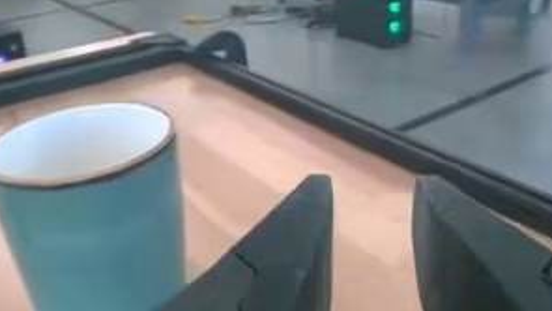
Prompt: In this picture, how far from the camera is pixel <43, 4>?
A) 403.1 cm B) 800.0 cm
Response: A) 403.1 cm

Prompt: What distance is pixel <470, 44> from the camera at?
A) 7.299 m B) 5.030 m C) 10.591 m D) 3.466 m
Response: D) 3.466 m

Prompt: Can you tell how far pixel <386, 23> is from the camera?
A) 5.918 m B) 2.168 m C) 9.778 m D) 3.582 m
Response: D) 3.582 m

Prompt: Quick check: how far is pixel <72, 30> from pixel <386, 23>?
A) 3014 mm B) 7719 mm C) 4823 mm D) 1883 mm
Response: D) 1883 mm

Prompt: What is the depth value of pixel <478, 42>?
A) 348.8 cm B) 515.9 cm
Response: A) 348.8 cm

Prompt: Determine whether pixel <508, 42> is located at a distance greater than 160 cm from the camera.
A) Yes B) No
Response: A) Yes

